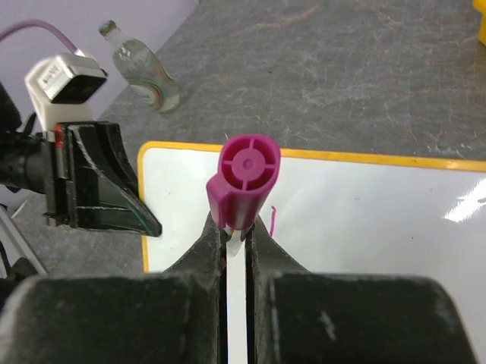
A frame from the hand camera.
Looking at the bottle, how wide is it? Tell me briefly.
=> Approximately 0.066 m.
